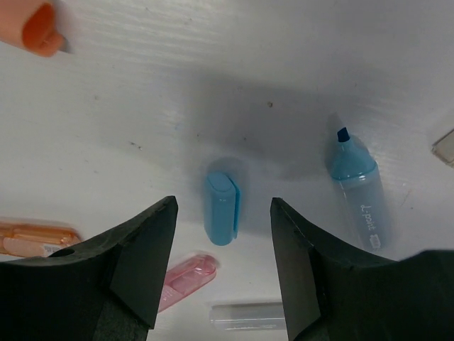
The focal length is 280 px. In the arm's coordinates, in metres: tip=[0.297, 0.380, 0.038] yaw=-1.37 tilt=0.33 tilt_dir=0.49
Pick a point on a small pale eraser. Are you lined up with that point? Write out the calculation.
Small pale eraser: at (438, 152)
Spot straight below the gripper: (222, 204)
Error right in the picture: about 0.109 m
Error up in the picture: about 0.029 m
Picture right, in the arm's axes = (cos(yaw), sin(yaw)) = (cos(-1.37), sin(-1.37)) = (0.199, -0.980)
Picture up, in the arm's axes = (-sin(yaw), cos(yaw)) = (0.980, 0.199)
Move = error right * picture right + error up * picture up = 0.109 * (0.199, -0.980) + 0.029 * (0.980, 0.199) = (0.050, -0.101) m
Target = tip + move = (0.297, 0.380) + (0.050, -0.101) = (0.347, 0.279) m
Distance to move = sqrt(0.050^2 + (-0.101)^2) = 0.113 m
Lined up (within 0.02 m)? 0.113 >= 0.02, so no
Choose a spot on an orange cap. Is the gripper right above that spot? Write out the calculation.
Orange cap: at (27, 20)
Spot straight below the gripper: (222, 204)
Error right in the picture: about -0.075 m
Error up in the picture: about 0.088 m
Picture right, in the arm's axes = (cos(yaw), sin(yaw)) = (cos(-1.37), sin(-1.37)) = (0.199, -0.980)
Picture up, in the arm's axes = (-sin(yaw), cos(yaw)) = (0.980, 0.199)
Move = error right * picture right + error up * picture up = -0.075 * (0.199, -0.980) + 0.088 * (0.980, 0.199) = (0.071, 0.091) m
Target = tip + move = (0.297, 0.380) + (0.071, 0.091) = (0.368, 0.471) m
Distance to move = sqrt(0.071^2 + 0.091^2) = 0.115 m
Lined up (within 0.02 m)? 0.115 >= 0.02, so no
